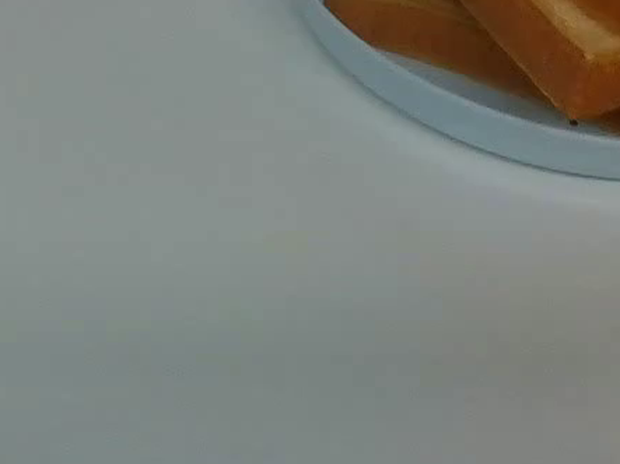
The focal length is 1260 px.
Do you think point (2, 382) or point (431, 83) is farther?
point (431, 83)

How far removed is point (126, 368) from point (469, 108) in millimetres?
120

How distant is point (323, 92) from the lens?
35.5 centimetres

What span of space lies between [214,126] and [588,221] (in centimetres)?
9.9

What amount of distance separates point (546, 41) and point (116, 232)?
4.71 inches

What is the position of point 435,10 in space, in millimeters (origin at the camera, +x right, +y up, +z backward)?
(35, 62, -365)

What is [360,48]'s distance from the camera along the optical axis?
1.150 ft

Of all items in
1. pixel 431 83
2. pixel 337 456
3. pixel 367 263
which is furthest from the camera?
pixel 431 83

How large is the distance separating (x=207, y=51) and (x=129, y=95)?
3.1 cm

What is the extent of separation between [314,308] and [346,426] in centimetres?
3.5

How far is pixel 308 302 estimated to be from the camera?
296mm

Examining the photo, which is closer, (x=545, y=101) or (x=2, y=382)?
(x=2, y=382)

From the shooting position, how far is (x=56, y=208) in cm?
30.6

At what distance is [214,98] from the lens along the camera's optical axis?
1.135ft

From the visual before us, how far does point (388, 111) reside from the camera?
0.35 metres

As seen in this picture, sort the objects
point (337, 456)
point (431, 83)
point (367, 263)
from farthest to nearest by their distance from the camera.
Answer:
point (431, 83), point (367, 263), point (337, 456)

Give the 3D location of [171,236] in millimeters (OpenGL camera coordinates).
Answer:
(-34, -1, -305)

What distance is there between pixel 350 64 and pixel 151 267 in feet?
0.31

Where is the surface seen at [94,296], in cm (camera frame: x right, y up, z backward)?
(-4.9, -1.5, -28.7)

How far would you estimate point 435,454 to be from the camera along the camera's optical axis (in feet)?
0.89

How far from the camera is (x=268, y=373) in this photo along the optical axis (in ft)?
0.91

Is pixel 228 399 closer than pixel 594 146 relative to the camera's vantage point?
Yes

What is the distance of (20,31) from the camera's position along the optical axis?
35.6 centimetres
